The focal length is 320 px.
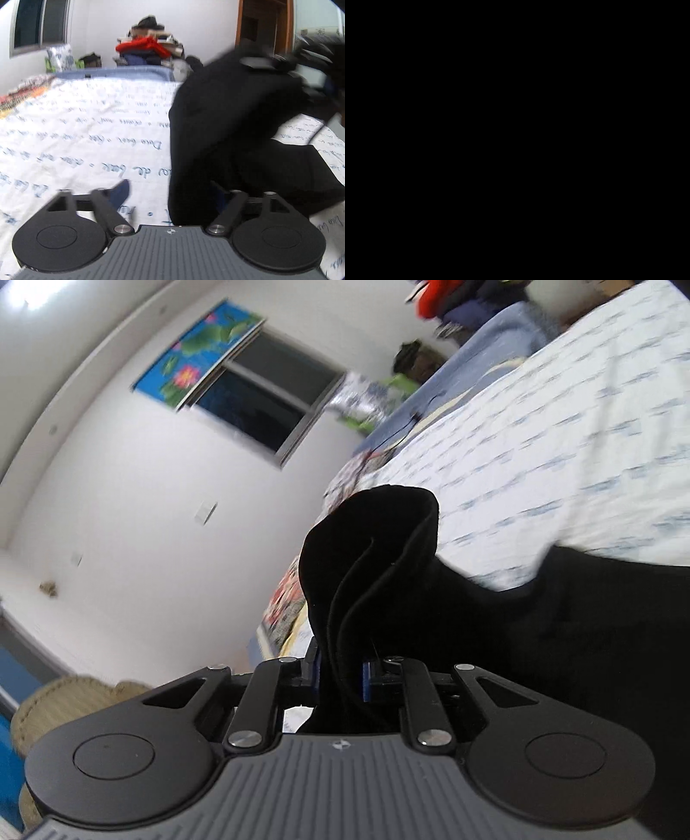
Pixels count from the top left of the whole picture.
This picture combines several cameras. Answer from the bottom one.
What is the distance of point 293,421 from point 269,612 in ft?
5.572

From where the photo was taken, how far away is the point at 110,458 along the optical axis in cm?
198.6

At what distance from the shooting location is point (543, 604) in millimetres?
193

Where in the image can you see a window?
(257, 409)

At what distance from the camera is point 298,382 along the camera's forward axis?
8.003 feet

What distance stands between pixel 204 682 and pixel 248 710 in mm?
21

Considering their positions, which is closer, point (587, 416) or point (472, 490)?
point (587, 416)

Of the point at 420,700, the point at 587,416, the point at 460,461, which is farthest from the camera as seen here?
the point at 460,461

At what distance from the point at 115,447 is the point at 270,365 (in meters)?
1.488

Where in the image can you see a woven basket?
(56, 705)

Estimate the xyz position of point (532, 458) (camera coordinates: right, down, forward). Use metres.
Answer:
(0.230, -0.135, 0.326)

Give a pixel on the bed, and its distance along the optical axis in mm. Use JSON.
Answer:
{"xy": [560, 431], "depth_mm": 290}

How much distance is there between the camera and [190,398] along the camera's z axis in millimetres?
2183

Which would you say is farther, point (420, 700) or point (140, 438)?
point (140, 438)

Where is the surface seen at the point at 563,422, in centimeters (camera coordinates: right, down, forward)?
(26.6, -17.8, 29.1)

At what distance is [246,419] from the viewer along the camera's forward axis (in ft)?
7.660

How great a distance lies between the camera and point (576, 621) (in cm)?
15.7

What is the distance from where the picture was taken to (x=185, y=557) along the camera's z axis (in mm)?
2181

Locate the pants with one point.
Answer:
[370,556]

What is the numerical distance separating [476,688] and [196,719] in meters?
0.068

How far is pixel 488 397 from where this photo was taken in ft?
1.750
